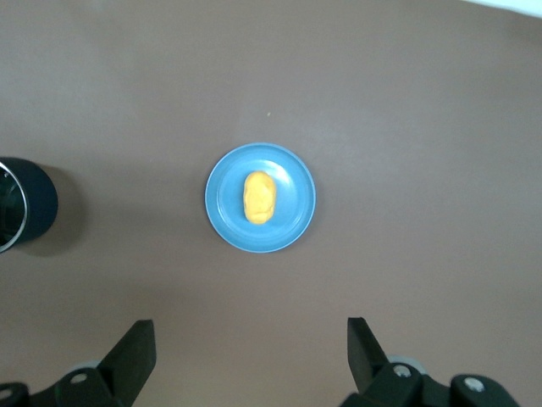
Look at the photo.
> For this image, determine the depth of the potato @ (258, 197).
~55.3 cm.
> Depth to pixel (411, 339), please.
~64.7 cm.
> How far are the plate @ (296, 227) and the potato @ (258, 197) from each other?
~9.9 cm.
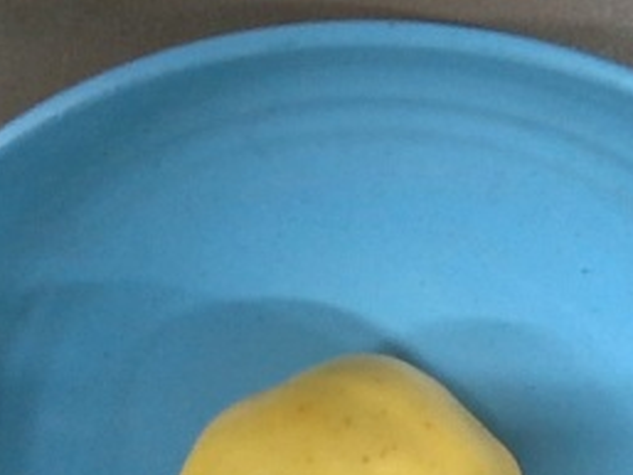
> For this image, determine the depth of pixel (286, 456).
~13.1 cm.
> Depth to pixel (121, 18), please.
~15.2 cm.
> How far are pixel (183, 70) and pixel (286, 456) from each other?
~5.5 cm.
